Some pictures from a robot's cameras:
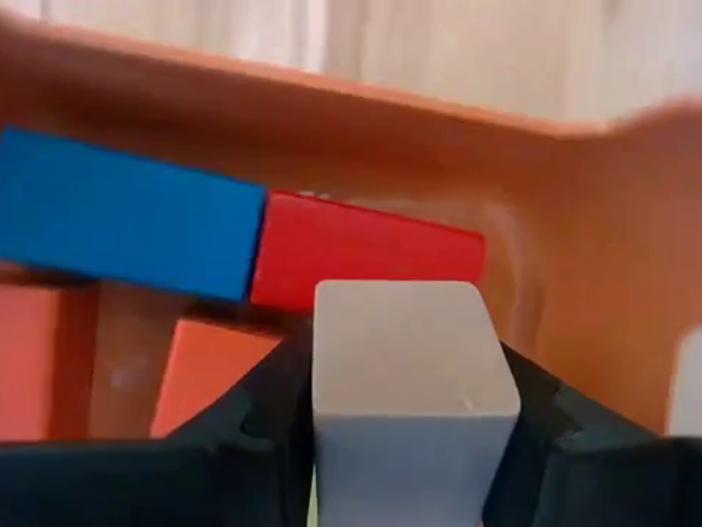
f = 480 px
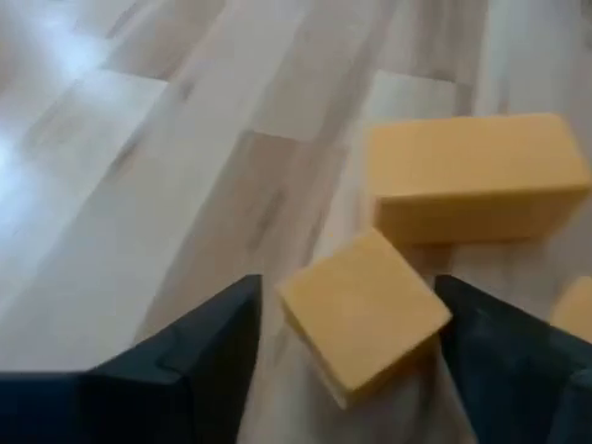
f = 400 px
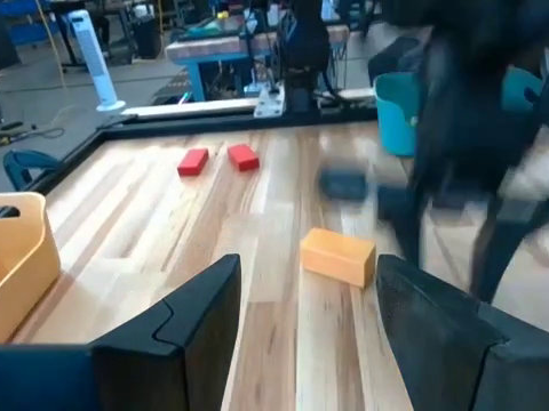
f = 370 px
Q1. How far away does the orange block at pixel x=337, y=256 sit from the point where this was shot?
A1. 31.0 cm

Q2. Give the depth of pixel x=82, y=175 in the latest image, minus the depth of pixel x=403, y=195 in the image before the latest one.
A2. 46.5 cm

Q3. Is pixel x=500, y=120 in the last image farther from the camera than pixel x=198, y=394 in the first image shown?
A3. yep

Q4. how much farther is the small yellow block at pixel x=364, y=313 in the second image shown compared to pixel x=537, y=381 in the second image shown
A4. 2.5 cm

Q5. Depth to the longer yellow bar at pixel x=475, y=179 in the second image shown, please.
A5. 10.5 cm

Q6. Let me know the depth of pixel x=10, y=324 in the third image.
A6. 30.5 cm

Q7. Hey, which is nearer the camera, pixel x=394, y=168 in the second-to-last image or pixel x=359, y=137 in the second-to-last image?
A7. pixel x=394, y=168 in the second-to-last image

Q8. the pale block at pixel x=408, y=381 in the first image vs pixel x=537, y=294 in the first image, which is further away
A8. pixel x=537, y=294 in the first image

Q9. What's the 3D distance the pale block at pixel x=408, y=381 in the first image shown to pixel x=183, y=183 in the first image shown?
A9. 7.0 cm

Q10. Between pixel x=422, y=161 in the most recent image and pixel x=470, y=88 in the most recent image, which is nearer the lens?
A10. pixel x=470, y=88 in the most recent image

